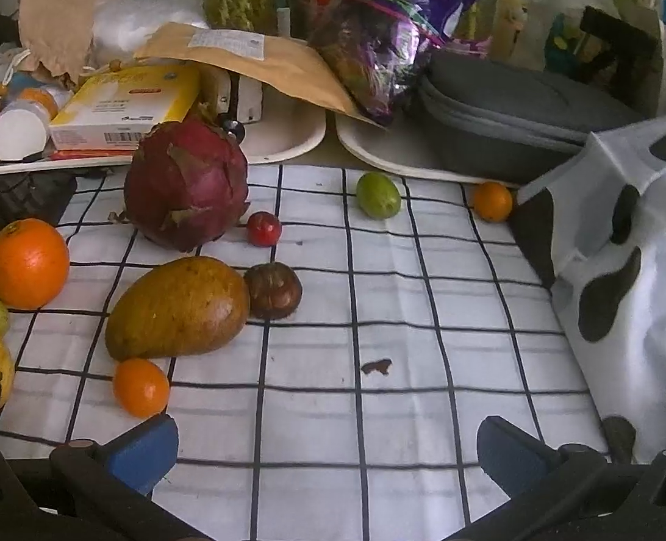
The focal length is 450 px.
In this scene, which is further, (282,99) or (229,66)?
(282,99)

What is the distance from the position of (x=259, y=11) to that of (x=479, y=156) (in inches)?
10.10

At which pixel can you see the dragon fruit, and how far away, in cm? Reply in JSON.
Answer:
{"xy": [187, 185], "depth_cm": 22.9}

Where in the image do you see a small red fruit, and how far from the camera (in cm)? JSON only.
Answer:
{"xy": [263, 227], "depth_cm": 27.1}

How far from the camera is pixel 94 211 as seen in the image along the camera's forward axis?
29.0cm

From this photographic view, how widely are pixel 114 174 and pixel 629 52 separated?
0.490 meters

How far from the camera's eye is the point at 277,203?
1.006 ft

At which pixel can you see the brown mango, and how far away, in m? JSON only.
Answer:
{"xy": [180, 308], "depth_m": 0.201}

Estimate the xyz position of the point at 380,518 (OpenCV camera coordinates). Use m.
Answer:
(0.020, 0.102, 0.169)

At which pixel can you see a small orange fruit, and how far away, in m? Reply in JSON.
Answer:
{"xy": [492, 202], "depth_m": 0.309}

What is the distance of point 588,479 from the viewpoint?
0.070 meters

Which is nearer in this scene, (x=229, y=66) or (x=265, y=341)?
(x=265, y=341)

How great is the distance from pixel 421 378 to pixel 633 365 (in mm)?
118

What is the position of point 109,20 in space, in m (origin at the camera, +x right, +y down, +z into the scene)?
(-0.218, -0.253, 0.365)

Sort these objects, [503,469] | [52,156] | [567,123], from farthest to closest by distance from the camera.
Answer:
[52,156]
[567,123]
[503,469]

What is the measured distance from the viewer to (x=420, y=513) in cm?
17.2

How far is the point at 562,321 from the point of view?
0.252 meters

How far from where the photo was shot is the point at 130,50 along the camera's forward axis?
36.5 cm

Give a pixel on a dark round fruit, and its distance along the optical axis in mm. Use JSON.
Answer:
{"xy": [272, 290], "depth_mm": 232}

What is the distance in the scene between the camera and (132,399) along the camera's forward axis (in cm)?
18.3

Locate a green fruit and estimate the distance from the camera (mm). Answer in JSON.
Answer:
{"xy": [378, 194], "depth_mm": 296}

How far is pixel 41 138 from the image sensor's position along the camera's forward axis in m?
0.307

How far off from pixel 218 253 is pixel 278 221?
0.041 metres
